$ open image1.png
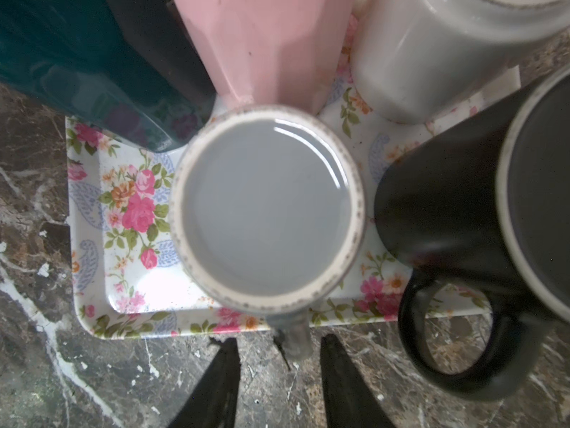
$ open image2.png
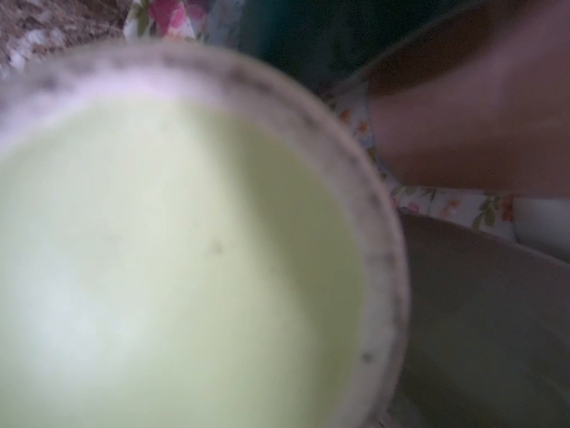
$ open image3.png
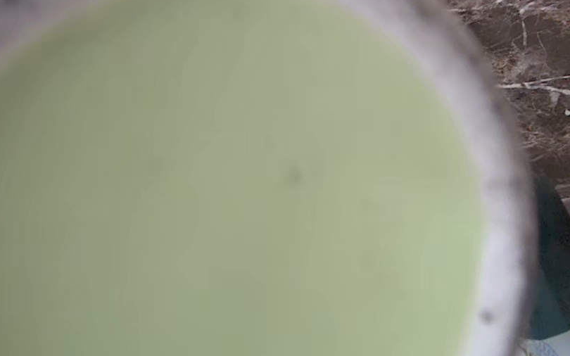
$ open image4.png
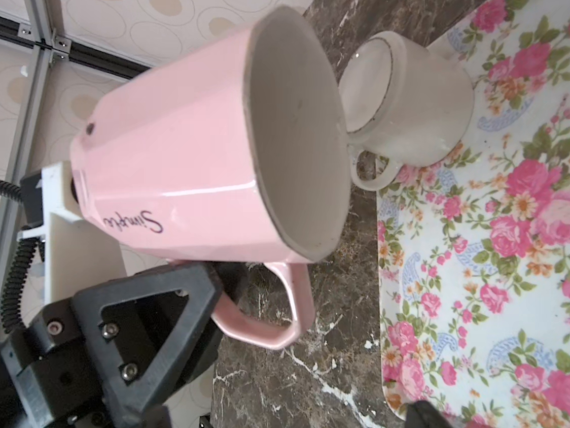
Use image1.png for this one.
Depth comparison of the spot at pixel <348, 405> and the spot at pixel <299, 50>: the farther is the spot at pixel <299, 50>.
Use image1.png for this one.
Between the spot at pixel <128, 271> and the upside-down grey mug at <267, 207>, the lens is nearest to the upside-down grey mug at <267, 207>.
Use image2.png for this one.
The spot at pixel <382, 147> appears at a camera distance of 14.1 centimeters.
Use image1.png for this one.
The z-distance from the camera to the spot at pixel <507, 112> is 7.5 centimeters.
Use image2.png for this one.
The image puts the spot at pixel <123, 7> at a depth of 11.0 centimeters.
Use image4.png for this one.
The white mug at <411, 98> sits 24.4 centimeters from the camera.
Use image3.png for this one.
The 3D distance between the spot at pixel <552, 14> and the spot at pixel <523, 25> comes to 2.9 centimeters.
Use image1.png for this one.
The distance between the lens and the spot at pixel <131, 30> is 9.3 centimeters.
